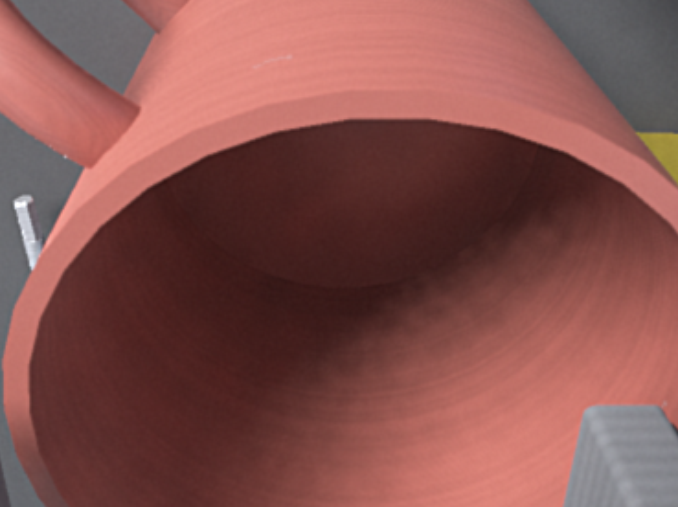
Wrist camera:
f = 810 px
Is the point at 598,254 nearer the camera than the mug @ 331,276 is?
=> yes
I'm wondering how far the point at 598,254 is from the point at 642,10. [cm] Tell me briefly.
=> 5.8 cm
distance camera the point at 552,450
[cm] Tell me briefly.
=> Somewhere near 13.7 cm.
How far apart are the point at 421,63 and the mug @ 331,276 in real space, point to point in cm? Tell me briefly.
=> Estimated: 11.6 cm.
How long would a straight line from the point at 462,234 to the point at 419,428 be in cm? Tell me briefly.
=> Approximately 5.2 cm.
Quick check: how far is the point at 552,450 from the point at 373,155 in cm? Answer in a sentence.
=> They're about 7.3 cm apart.
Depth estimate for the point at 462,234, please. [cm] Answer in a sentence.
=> The camera is 19.0 cm from the point at 462,234.
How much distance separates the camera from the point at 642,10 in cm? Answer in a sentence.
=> It's about 16.6 cm away.
